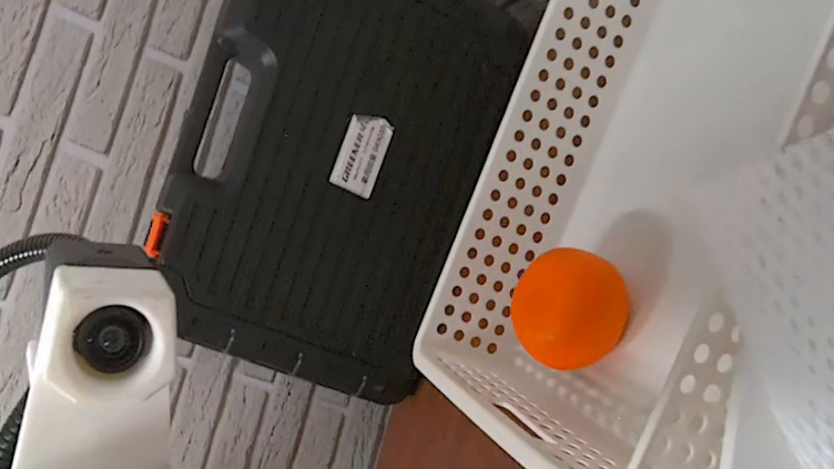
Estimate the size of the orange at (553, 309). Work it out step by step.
Real size ≈ 7.2 cm
Edge pixels: (511, 309), (629, 309)
Size in pixels = 629 − 511 = 118 px
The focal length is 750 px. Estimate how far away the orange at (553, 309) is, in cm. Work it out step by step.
Depth = focal length × real size / size in pixels = 750 × 7.2 / 118 = 45.8 cm
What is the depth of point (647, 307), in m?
0.47
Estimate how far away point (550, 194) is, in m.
0.57
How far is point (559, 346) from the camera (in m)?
0.48
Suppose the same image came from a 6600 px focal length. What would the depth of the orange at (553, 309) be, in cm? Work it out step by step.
Depth = focal length × real size / size in pixels = 6600 × 7.2 / 118 = 402.7 cm
